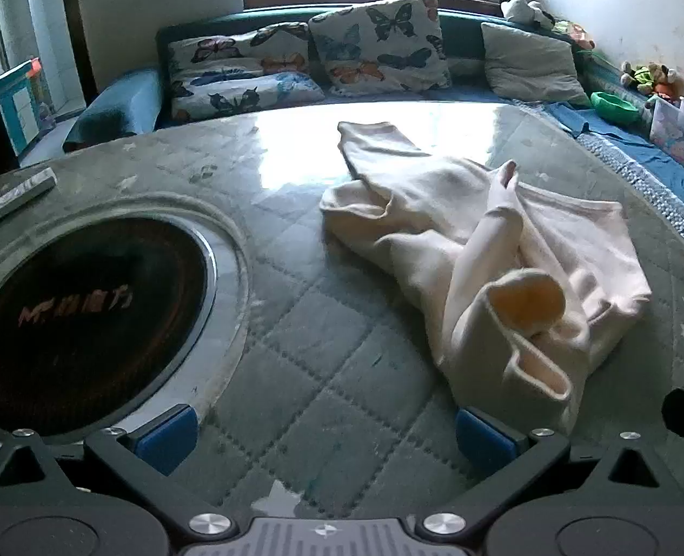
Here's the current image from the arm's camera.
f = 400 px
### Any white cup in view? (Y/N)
N

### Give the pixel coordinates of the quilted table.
(304,342)

